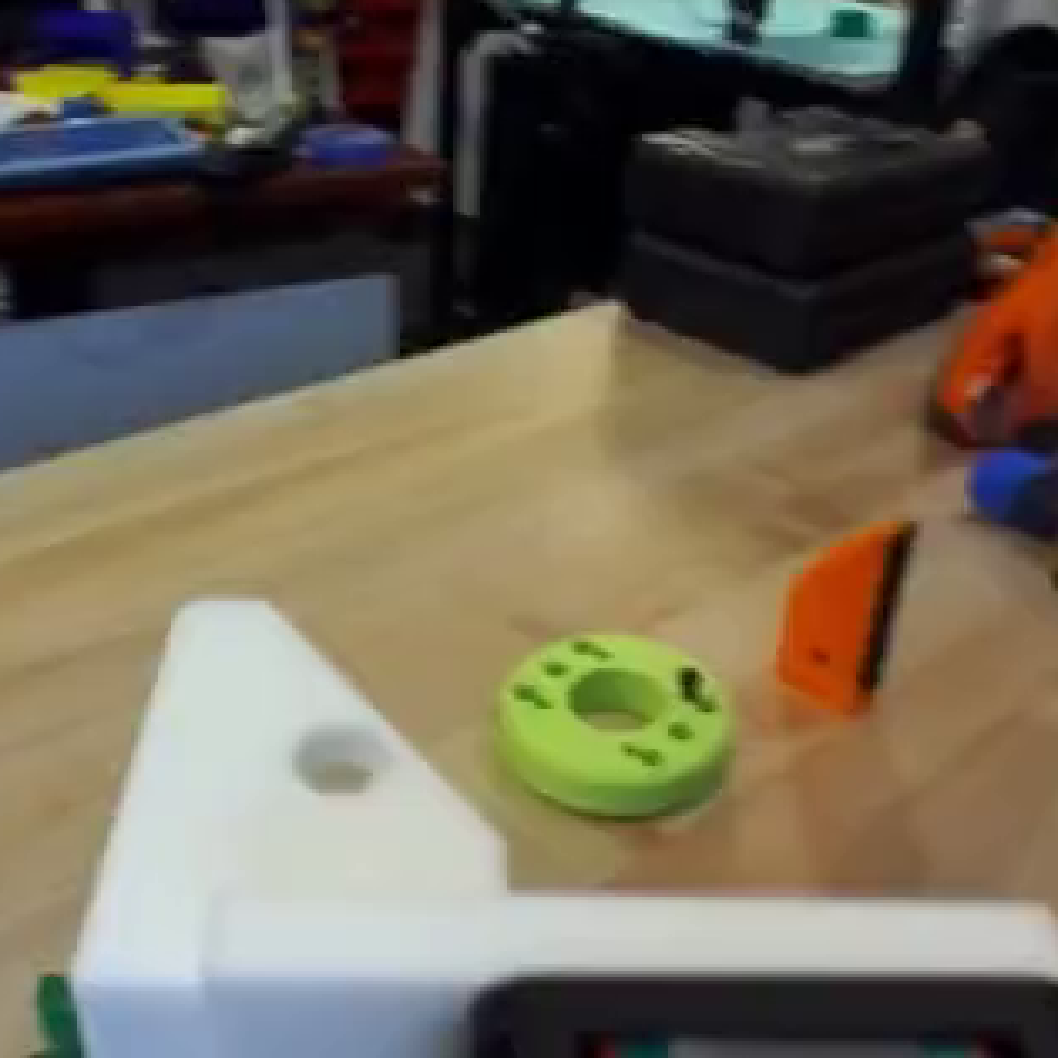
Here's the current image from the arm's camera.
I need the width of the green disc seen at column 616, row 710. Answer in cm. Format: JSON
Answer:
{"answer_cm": 9}
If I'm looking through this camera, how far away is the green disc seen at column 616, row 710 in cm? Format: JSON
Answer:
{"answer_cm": 49}
